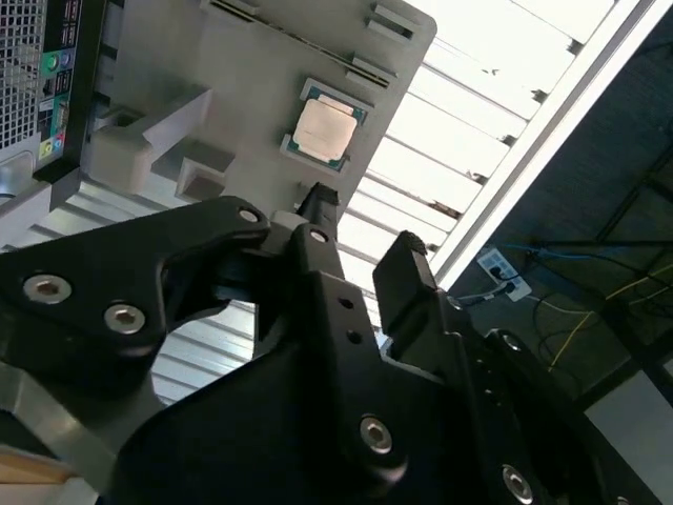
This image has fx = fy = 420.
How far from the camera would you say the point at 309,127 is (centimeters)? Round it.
Depth: 33 centimeters.
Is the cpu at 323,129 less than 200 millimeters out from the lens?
no
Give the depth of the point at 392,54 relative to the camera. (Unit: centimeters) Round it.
About 31 centimeters from the camera.
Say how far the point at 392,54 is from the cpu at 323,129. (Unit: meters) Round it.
It's about 0.08 meters.
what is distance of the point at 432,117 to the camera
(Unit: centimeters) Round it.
About 34 centimeters from the camera.
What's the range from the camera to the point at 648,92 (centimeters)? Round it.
Estimated at 107 centimeters.
